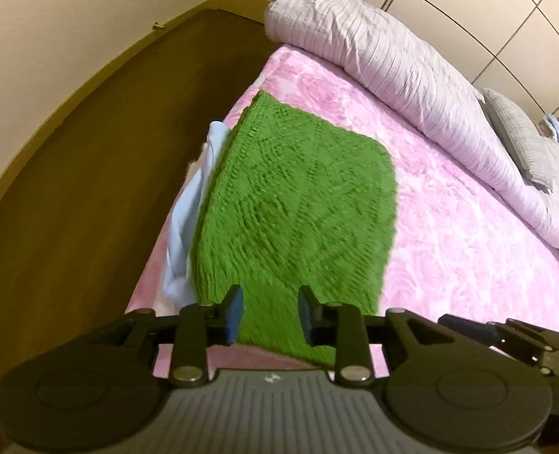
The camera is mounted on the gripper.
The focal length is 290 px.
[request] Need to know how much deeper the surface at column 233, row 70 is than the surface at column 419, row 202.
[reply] ~0.815m
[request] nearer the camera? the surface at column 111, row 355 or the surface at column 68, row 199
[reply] The surface at column 111, row 355
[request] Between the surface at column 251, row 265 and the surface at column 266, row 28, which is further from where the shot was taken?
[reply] The surface at column 266, row 28
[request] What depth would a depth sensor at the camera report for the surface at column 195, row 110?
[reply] ~1.145m
